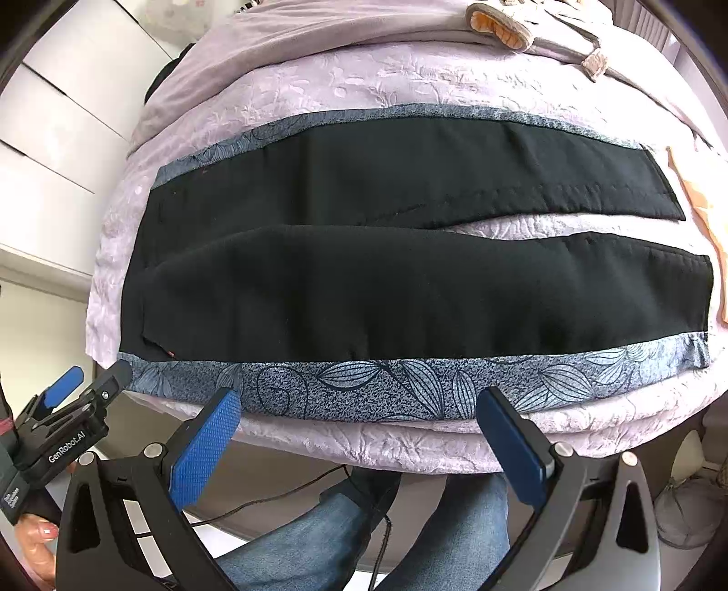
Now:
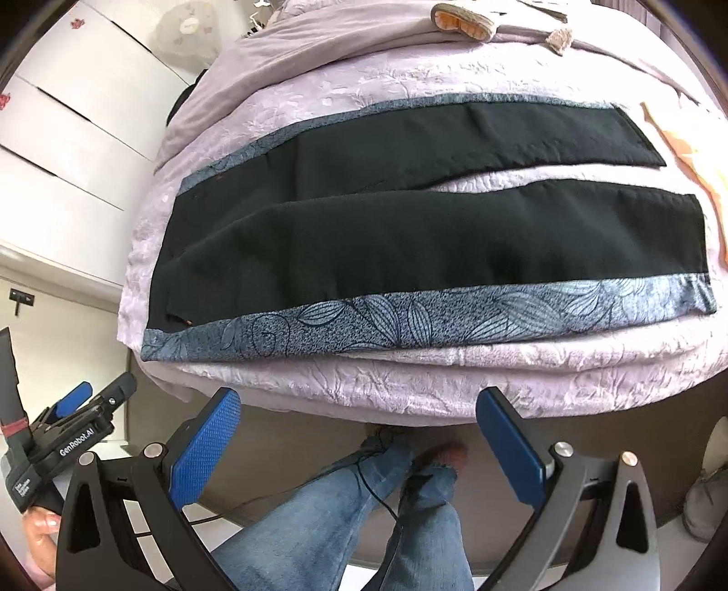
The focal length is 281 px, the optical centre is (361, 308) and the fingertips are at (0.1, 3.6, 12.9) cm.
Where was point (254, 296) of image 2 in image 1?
[257, 337]
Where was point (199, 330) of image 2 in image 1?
[185, 368]
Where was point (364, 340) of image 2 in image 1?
[403, 412]
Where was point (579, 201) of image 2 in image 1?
[617, 261]
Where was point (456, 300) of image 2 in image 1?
[503, 371]
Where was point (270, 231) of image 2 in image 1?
[278, 260]
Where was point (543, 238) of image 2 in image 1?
[589, 303]
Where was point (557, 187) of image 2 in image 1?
[600, 243]
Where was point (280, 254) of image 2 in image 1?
[292, 293]
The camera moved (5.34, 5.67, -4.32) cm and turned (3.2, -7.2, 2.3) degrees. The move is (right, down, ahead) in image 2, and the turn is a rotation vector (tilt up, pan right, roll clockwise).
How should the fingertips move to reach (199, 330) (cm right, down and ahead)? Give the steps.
In image 1: (185, 368)
Lens distortion: too large to triangulate
Estimated depth ≈ 30.7 cm
Right of the camera ≈ -20.2 cm
Down from the camera ≈ 2.7 cm
From the fingertips = (right, down, depth) - fingertips = (-20.2, 2.7, 30.7) - (0.1, 3.6, 12.9) = (-20.3, -0.9, 17.8) cm
Between the fingers? no
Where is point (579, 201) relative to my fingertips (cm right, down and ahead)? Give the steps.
In image 1: (617, 261)
Lens distortion: too large to triangulate
Estimated depth ≈ 18.9 cm
Right of the camera ≈ 20.6 cm
Down from the camera ≈ -10.1 cm
From the fingertips = (right, down, depth) - fingertips = (20.6, -10.1, 18.9) - (0.1, 3.6, 12.9) = (20.5, -13.7, 6.0) cm
Between the fingers? no
